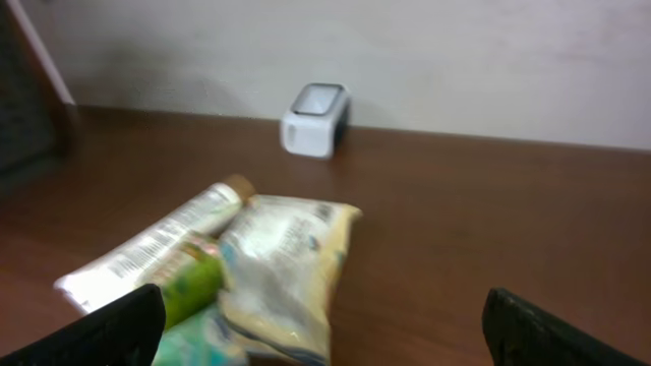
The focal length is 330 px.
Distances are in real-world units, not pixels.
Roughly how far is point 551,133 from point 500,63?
0.469 feet

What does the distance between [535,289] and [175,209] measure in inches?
16.91

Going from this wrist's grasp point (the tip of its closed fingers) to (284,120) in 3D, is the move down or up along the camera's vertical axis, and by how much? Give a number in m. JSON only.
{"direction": "up", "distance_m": 0.137}

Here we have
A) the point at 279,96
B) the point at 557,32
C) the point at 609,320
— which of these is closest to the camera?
the point at 609,320

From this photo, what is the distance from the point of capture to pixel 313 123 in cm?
52.6

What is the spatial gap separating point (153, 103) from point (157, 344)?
2.831 ft

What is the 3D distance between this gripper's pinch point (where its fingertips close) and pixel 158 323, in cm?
4.6

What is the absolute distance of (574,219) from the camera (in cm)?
37.7

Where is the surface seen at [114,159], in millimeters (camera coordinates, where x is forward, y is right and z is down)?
(606, -385, -42)

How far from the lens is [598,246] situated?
340mm

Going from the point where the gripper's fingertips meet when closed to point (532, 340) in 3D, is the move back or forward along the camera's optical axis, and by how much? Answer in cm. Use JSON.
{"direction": "back", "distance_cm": 2.1}

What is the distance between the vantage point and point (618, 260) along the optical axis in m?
0.323

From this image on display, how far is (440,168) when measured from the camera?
0.493 meters

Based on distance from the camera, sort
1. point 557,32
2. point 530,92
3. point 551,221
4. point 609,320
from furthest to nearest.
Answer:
point 530,92
point 557,32
point 551,221
point 609,320

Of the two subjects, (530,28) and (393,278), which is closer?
(393,278)

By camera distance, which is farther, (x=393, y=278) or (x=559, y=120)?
(x=559, y=120)

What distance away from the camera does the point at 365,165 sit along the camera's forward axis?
51.6 cm

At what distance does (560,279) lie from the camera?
0.309m

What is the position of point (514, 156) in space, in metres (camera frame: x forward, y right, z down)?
(0.506, 0.295, -0.040)

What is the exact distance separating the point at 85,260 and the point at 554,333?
452 mm

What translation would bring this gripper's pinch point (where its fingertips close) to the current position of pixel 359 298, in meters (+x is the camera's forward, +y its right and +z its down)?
(0.213, 0.035, 0.074)

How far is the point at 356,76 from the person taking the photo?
600 mm

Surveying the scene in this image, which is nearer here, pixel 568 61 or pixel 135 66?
pixel 568 61

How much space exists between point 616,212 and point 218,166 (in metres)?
0.549

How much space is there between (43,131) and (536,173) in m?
0.809

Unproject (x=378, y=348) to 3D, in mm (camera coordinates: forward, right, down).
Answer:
(267, 46, 135)

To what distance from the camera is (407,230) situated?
0.383m
